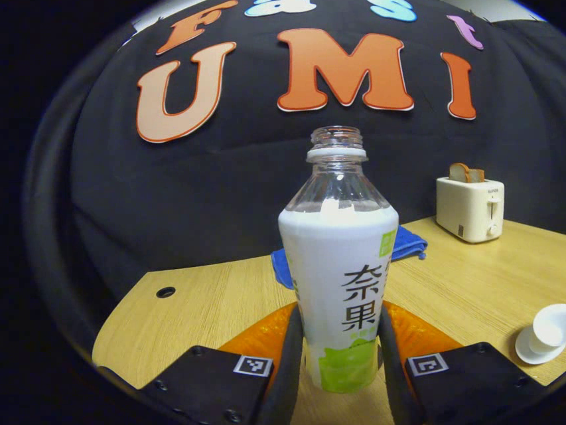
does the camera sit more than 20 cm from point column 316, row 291 No
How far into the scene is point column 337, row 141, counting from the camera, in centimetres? 9.3
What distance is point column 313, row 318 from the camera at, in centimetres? 9.5
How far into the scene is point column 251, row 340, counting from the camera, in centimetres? 9.2
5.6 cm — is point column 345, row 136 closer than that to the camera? No
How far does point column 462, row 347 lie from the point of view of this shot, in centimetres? 4.6
